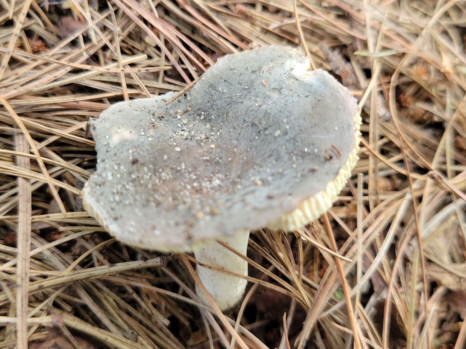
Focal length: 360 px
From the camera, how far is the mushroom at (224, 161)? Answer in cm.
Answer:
about 9.0 cm
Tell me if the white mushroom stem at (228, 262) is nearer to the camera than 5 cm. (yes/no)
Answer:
no
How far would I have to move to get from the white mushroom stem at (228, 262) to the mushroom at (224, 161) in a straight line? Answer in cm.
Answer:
about 4.1 cm
